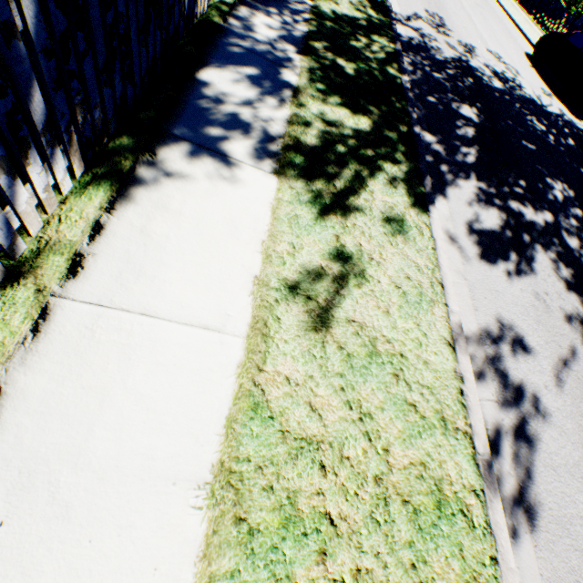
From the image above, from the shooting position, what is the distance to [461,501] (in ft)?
6.70

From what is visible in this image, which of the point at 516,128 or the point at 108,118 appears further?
the point at 516,128

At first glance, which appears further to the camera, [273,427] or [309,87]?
[309,87]

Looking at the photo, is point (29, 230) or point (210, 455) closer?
point (210, 455)

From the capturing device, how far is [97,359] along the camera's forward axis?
5.48 feet

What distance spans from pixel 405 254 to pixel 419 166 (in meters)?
1.82

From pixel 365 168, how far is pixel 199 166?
79.8 inches

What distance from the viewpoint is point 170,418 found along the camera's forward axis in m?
1.66

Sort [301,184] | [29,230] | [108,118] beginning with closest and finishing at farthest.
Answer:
[29,230], [108,118], [301,184]

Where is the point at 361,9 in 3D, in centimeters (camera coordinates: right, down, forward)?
(159, -642, 664)

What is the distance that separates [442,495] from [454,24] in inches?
555

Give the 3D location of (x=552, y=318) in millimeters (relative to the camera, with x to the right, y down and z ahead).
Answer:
(3340, 344, 3730)

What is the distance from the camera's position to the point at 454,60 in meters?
7.86

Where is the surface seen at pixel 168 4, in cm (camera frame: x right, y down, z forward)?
(-122, -285, 289)

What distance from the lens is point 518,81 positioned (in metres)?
9.47

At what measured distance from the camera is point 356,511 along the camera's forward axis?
5.83 ft

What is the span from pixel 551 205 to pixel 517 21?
1853cm

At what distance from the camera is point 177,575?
1380 mm

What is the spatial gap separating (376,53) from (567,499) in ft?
23.6

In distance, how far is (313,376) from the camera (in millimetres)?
2084

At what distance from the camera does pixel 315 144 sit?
11.3ft

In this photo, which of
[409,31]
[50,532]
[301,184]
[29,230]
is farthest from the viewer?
[409,31]

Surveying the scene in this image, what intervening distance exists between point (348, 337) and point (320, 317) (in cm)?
28
